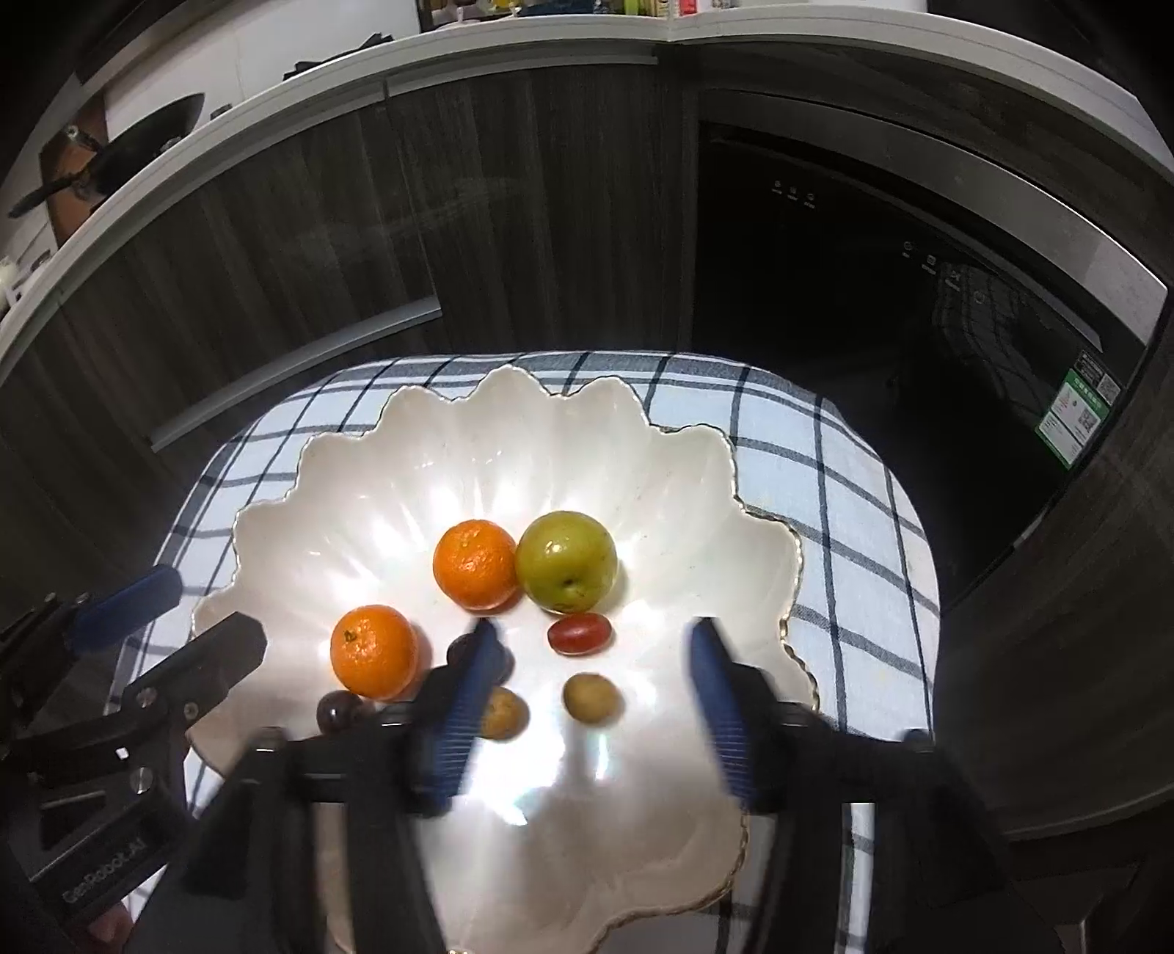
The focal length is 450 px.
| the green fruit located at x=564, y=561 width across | 4.5 cm |
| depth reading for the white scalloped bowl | 15.0 cm |
